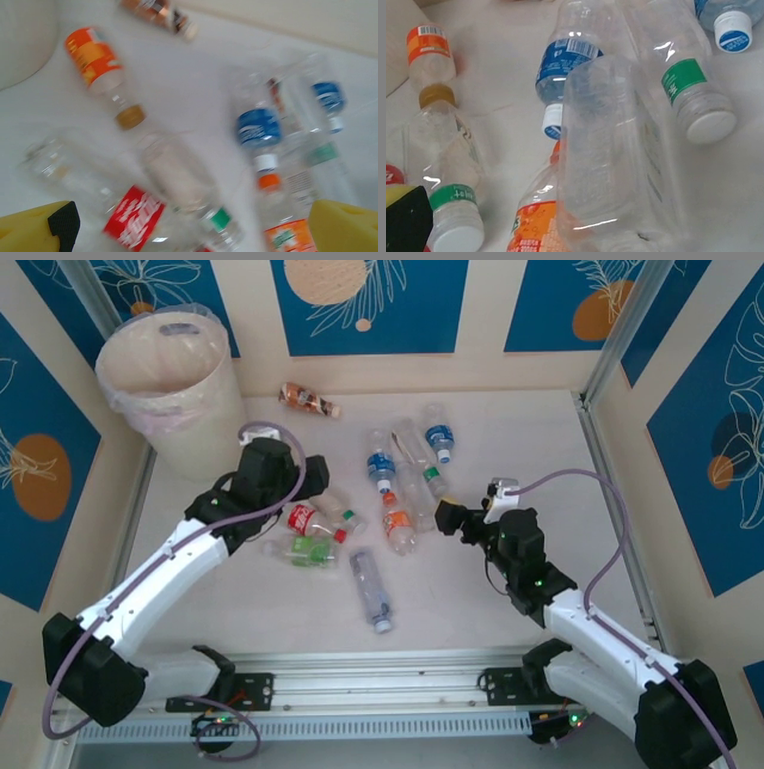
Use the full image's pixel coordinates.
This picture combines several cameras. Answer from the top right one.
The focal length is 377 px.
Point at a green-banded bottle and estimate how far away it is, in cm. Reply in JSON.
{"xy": [682, 74], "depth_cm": 29.3}
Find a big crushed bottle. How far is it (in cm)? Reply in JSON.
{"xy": [615, 170], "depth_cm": 21.5}
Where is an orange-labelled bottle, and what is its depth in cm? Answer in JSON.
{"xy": [538, 250], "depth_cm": 23.4}
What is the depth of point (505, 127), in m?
0.41
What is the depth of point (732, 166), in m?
0.28
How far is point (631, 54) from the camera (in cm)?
40.5
